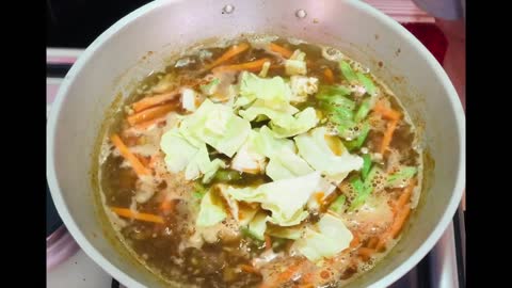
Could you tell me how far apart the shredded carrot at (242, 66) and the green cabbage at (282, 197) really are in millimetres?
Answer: 141 mm
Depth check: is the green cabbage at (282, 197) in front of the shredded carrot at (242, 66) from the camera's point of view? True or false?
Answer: true
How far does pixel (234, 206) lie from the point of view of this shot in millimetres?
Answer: 628 mm
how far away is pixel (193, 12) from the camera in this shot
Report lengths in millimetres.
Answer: 701 mm
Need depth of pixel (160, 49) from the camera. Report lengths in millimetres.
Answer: 711 mm
